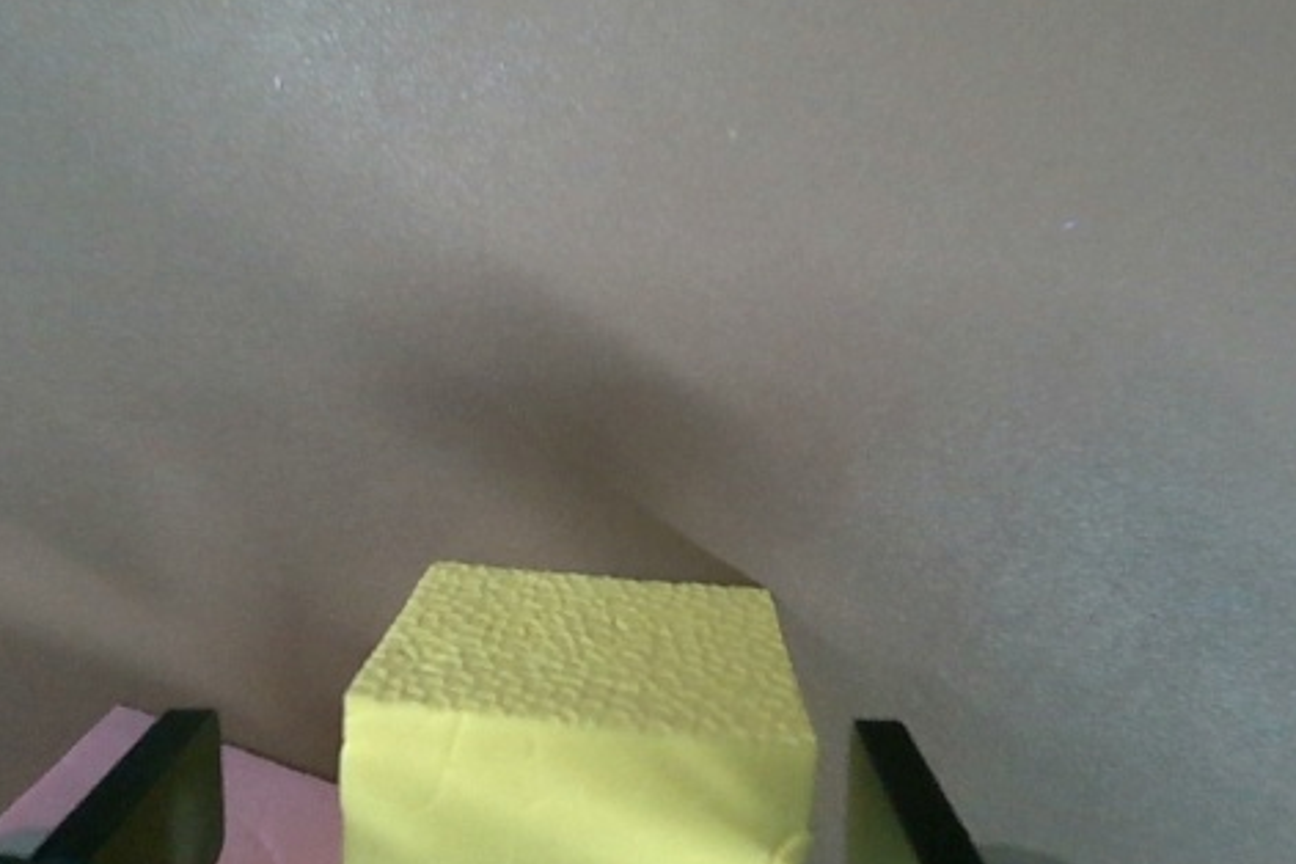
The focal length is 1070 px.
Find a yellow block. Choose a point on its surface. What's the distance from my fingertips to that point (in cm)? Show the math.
Where the fingertips would meet: at (536, 775), depth ≈ 16.4 cm
Yellow block: at (579, 780), depth ≈ 13.4 cm
Ahead = object depth - fingertip depth = 13.4 - 16.4 = -3.0 cm
Right of the fingertips ≈ 0.7 cm
Down from the fingertips ≈ -1.1 cm
Total distance = √(ahead² + right² + down²) = √((-3.0)² + 0.7² + (-1.1)²) = 3.3 cm
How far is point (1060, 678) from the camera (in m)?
0.192
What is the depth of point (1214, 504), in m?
0.186
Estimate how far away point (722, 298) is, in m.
0.184
